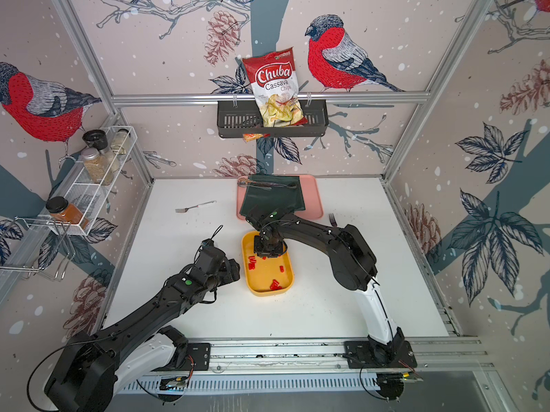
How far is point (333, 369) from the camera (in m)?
0.73
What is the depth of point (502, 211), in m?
0.69
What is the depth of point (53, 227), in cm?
62.3
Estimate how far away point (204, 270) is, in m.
0.64
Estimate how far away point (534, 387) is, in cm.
62.8
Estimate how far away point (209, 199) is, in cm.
114.2
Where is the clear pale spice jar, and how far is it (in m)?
(118, 138), 0.871 m
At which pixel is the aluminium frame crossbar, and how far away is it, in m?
(118, 99), 0.943 m
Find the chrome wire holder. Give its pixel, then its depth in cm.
(44, 250), 68.6 cm
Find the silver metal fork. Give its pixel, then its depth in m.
(184, 210), 1.103 m
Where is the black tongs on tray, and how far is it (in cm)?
(243, 181), 121.3 cm
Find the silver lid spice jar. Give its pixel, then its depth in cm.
(97, 164), 72.7 cm
